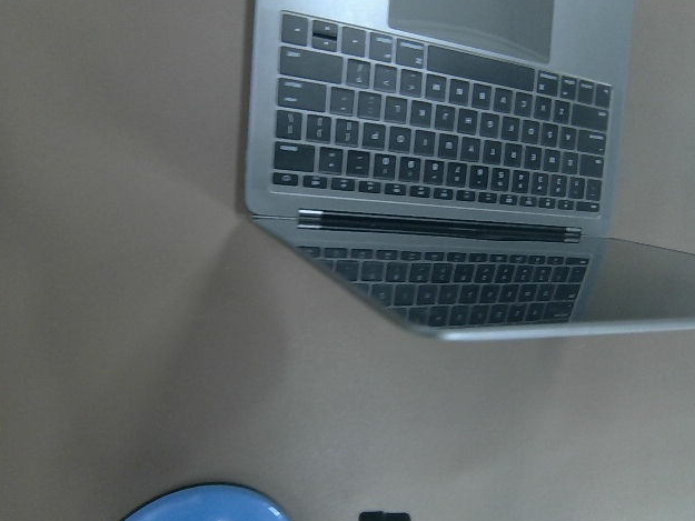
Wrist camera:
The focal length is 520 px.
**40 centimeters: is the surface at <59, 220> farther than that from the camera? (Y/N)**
N

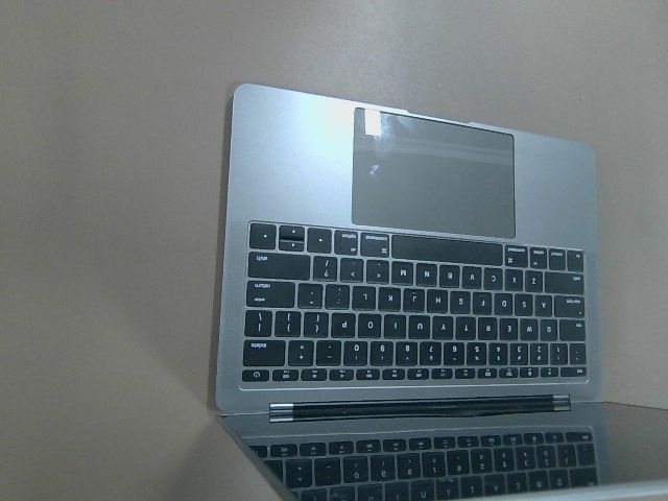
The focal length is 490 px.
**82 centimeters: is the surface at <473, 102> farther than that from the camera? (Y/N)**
N

